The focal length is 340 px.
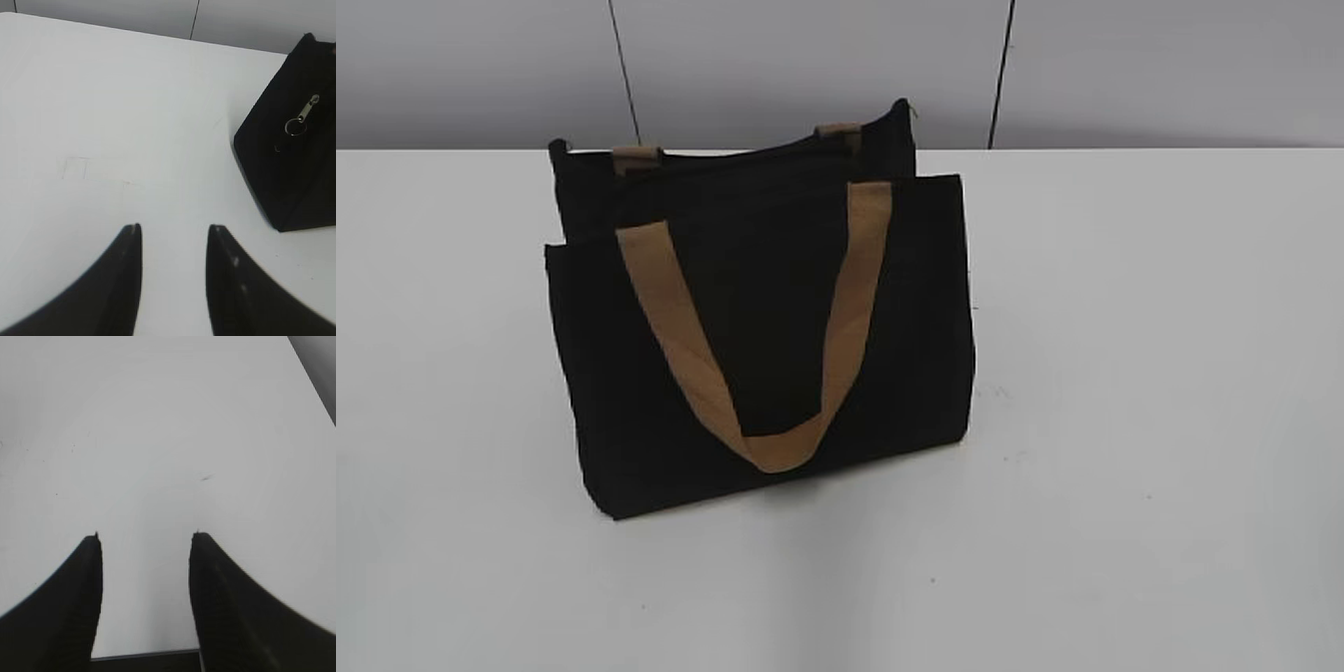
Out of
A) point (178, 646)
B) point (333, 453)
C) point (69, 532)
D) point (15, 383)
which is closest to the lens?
point (178, 646)

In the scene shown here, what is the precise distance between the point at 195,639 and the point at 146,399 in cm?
31.1

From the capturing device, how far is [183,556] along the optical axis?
0.348 m

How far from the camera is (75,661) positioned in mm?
80

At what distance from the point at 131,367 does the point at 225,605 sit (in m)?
0.483

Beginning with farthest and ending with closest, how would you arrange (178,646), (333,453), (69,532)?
(333,453) > (69,532) > (178,646)

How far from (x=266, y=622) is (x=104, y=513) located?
315 millimetres

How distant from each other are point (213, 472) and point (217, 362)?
0.202 m

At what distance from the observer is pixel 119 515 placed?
0.372 metres

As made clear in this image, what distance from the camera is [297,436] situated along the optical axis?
1.418ft

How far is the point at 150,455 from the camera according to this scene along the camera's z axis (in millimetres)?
416

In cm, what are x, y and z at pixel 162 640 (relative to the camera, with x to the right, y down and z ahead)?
(-0.6, 12.0, 30.8)

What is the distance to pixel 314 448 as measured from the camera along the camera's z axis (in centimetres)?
42.2

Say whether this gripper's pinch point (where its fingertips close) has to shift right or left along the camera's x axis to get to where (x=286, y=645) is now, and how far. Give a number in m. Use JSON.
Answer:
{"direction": "right", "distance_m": 0.028}

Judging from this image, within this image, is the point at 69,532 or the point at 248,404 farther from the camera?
the point at 248,404

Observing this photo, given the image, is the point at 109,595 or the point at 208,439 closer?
the point at 109,595

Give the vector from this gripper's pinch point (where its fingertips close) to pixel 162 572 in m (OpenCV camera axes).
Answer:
(0.002, 0.046, 0.218)

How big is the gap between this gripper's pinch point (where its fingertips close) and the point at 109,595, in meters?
0.221

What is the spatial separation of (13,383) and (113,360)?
14.9 centimetres

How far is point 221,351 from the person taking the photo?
0.520m

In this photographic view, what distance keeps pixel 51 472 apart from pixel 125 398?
5.90 inches

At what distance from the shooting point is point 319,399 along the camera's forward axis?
1.530ft

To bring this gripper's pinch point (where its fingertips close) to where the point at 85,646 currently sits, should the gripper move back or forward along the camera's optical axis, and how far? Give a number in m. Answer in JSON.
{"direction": "back", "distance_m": 0.027}

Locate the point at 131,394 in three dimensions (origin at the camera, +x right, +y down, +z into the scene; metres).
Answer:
(-0.051, -0.153, 0.472)

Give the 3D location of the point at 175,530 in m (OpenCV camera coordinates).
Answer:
(0.008, 0.028, 0.363)

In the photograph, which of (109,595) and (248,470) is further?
(248,470)

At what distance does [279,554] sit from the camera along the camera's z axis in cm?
35.1
